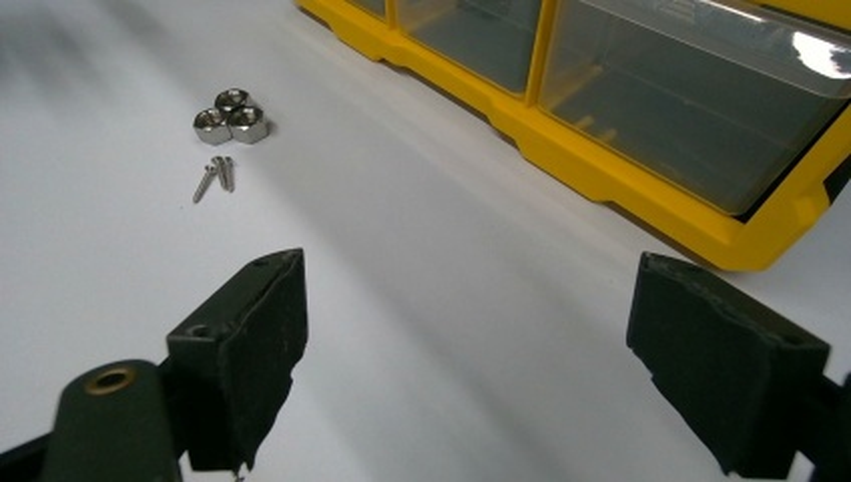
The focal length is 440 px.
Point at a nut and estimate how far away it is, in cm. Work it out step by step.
Pixel: (245, 121)
Edge pixels: (231, 131), (264, 118)
Apparent size = √((264 - 231)² + (131 - 118)²) = 35 px
True size ≈ 2.1 cm
Distance from the camera = focal length × true size / apparent size = 440 × 2.1 / 35 = 26.4 cm
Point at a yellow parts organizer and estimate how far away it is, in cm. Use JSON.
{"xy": [669, 101], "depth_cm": 18.7}
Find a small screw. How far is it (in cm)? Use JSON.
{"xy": [211, 171], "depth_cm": 25.4}
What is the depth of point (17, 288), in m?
0.213
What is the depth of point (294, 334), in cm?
8.8
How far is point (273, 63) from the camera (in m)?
0.325
